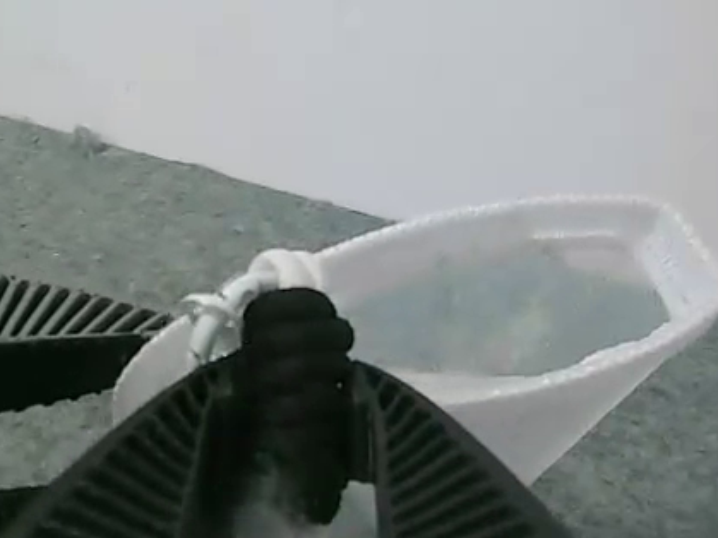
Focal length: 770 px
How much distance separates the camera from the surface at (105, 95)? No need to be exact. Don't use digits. sixty centimetres
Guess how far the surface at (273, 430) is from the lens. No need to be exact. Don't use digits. twelve centimetres
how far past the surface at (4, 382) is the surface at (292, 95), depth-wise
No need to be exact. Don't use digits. forty centimetres
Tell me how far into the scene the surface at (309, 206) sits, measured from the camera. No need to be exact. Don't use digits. fifty-five centimetres
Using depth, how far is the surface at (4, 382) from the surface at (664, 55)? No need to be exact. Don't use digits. forty-two centimetres
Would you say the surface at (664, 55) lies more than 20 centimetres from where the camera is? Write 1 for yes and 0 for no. 1
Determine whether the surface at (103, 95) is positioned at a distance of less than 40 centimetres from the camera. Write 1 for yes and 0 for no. 0
